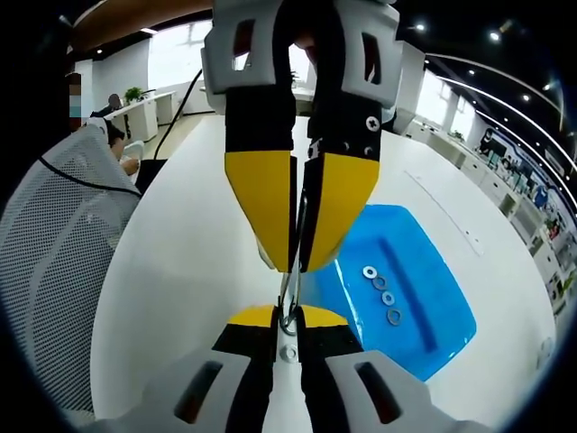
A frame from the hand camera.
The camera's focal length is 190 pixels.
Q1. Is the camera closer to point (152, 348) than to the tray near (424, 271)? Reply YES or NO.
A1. YES

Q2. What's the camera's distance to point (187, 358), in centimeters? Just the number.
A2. 4.8

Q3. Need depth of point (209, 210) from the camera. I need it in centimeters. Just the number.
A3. 23.1

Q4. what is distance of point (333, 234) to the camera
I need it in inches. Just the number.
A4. 2.7

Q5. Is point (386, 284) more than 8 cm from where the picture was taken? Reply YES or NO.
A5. YES

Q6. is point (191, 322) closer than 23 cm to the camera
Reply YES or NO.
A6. YES

